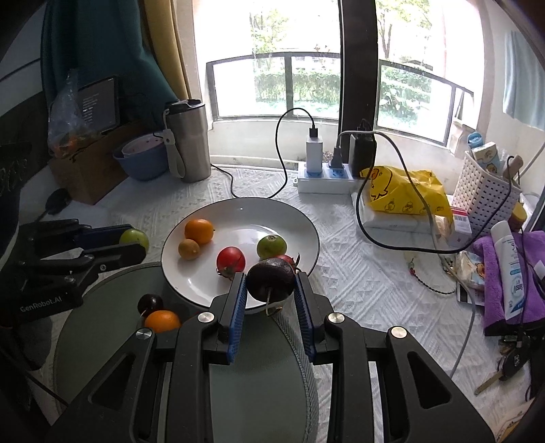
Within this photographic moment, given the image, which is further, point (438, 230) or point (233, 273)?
point (438, 230)

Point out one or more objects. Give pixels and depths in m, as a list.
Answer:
- small dark fruit [150,303]: 0.171 m
- dark purple fruit [271,282]: 0.108 m
- round grey-green mat [112,307]: 0.186 m
- white plate [308,239]: 0.231 m
- green fruit [271,246]: 0.214 m
- red tomato [231,258]: 0.201 m

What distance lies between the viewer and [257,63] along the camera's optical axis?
143.9cm

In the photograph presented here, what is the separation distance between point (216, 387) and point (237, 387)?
0.059ft

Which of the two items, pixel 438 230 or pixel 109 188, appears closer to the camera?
pixel 438 230

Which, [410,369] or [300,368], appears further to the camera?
[300,368]

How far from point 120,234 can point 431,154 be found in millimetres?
2019

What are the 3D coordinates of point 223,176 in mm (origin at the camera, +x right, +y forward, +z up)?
(-92, 413, 95)

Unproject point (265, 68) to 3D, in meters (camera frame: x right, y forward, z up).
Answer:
(-0.037, 1.455, 1.333)

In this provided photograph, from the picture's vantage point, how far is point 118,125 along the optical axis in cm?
39.8

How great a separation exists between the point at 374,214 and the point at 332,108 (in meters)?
1.667

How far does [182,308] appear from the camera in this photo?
0.192 meters

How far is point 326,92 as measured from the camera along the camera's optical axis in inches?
58.71

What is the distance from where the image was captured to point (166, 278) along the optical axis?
182mm

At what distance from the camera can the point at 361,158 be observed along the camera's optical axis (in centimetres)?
30.0

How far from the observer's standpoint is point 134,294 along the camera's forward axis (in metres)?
0.203

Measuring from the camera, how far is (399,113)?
138.8cm

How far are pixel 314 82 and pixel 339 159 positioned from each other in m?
1.561
